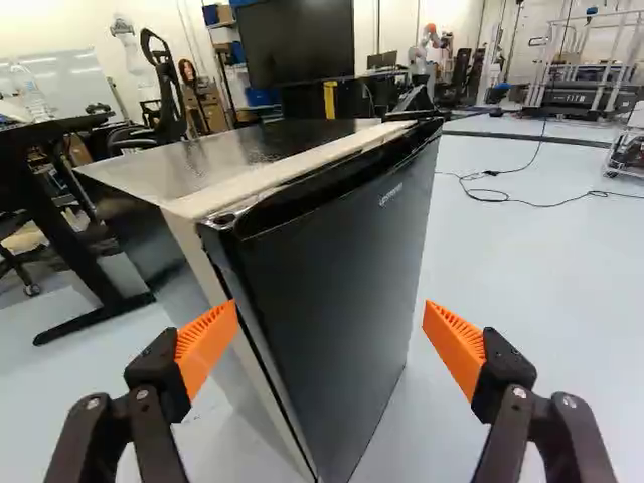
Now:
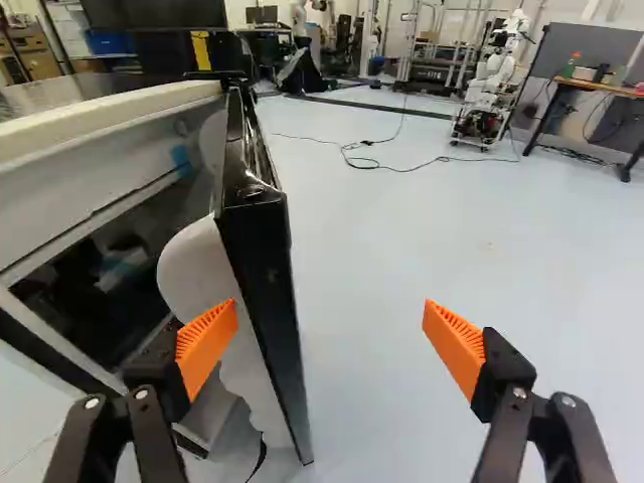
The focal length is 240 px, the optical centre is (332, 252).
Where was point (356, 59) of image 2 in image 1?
[473, 89]
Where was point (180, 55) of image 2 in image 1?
[313, 103]
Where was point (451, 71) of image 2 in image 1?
[599, 93]
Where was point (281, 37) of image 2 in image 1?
[397, 78]
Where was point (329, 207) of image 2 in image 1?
[450, 242]
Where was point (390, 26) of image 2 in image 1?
[516, 53]
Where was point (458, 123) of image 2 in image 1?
[617, 151]
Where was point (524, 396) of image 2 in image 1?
on the gripper
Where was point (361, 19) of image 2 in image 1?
[482, 50]
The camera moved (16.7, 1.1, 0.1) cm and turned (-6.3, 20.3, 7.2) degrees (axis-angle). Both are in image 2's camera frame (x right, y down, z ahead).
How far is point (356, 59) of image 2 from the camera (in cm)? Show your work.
Same point in image 1: (473, 89)
Lens distortion: small
Corrected for the turn = (473, 89) rotated by (6.3, -20.3, -7.2) degrees = (361, 59)
Shift in x = 361 − 356 = 5 px, too small to triangulate
Estimated depth ≈ 730.3 cm
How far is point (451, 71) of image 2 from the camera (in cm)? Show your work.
Same point in image 1: (599, 93)
Lens distortion: too large to triangulate
Estimated depth ≈ 478.7 cm
